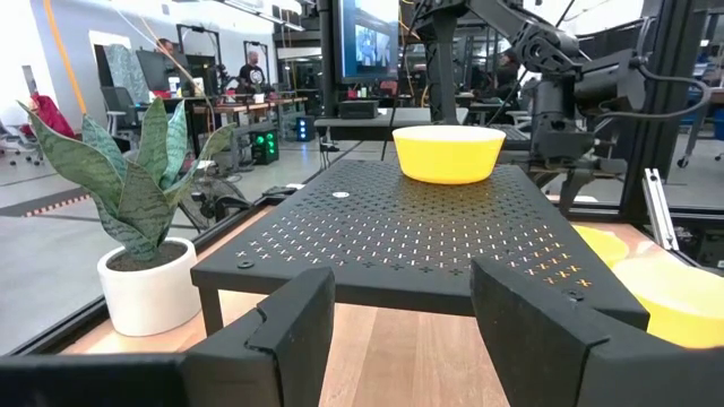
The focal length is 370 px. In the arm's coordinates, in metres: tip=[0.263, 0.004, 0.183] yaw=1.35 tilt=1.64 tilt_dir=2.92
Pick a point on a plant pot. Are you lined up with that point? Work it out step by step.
Plant pot: at (148, 300)
Going straight down, the gripper lands at: (394, 389)
Error right in the image ≈ -0.232 m
Error up in the image ≈ 0.229 m
Image right, in the arm's axes = (cos(yaw), sin(yaw)) = (cos(1.35), sin(1.35)) = (0.219, 0.976)
Image up, in the arm's axes = (-sin(yaw), cos(yaw)) = (-0.976, 0.219)
Move = error right * image right + error up * image up = -0.232 * (0.219, 0.976) + 0.229 * (-0.976, 0.219) = (-0.274, -0.176) m
Goal = tip + move = (0.263, 0.004) + (-0.274, -0.176) = (-0.011, -0.172) m
Distance to move = sqrt((-0.274)^2 + (-0.176)^2) = 0.326 m
Lined up (within 0.02 m)? 0.326 >= 0.02, so no
